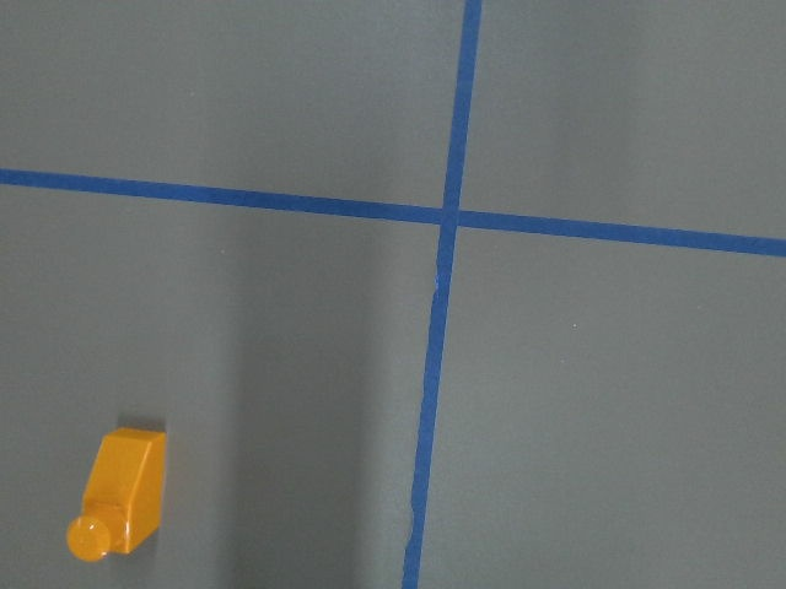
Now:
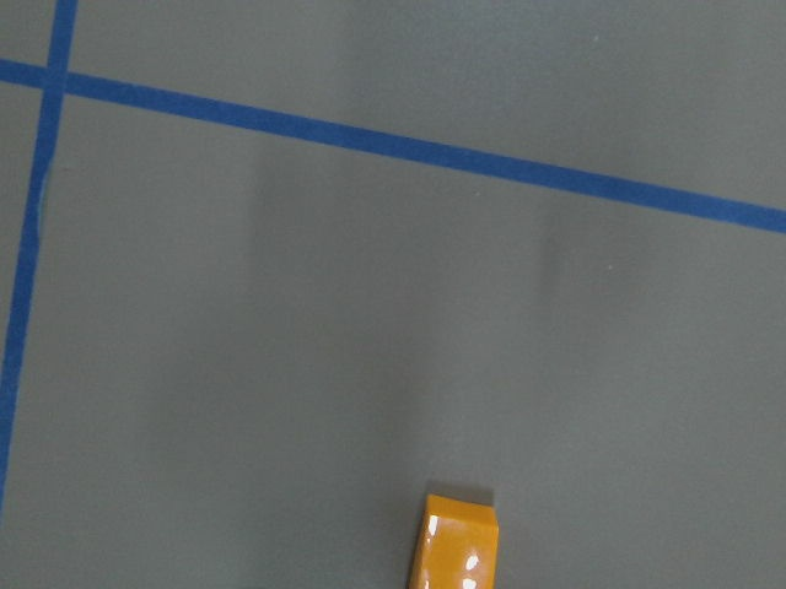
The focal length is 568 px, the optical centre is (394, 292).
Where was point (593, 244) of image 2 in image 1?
[210, 237]
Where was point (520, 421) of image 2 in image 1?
[177, 368]
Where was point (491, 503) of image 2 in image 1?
[164, 429]
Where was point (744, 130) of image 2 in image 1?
[300, 146]
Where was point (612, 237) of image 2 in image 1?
[221, 230]
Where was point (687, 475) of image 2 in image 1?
[298, 396]
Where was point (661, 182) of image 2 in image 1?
[249, 188]
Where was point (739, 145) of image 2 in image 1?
[298, 156]
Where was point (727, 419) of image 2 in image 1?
[320, 352]
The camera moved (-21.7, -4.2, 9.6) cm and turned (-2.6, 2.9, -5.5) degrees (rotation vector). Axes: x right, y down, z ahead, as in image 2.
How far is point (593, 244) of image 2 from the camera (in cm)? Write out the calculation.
Match in image 1: (210, 237)
Lens distortion: small
Without the rotation = (210, 237) rotated by (2.6, -2.9, 5.5) degrees = (184, 190)
Parallax in x = 184 − 593 = -409 px
Pixels from centre = 184 − 394 = -210 px
Depth = (focal length × move right − pixels from centre × move ahead) ÷ parallax = (568 × (-21.7) − (-210) × 9.6) ÷ (-409) = (-12325.6 − (-2016)) ÷ (-409) = -10309.6 ÷ (-409) = 25.2 cm
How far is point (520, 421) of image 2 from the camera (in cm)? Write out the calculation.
Match in image 1: (177, 368)
Lens distortion: small
Without the rotation = (177, 368) rotated by (2.6, -2.9, 5.5) degrees = (139, 320)
Parallax in x = 139 − 520 = -381 px
Pixels from centre = 139 − 394 = -255 px
Depth = (focal length × move right − pixels from centre × move ahead) ÷ parallax = (568 × (-21.7) − (-255) × 9.6) ÷ (-381) = (-12325.6 − (-2448)) ÷ (-381) = -9877.6 ÷ (-381) = 25.9 cm
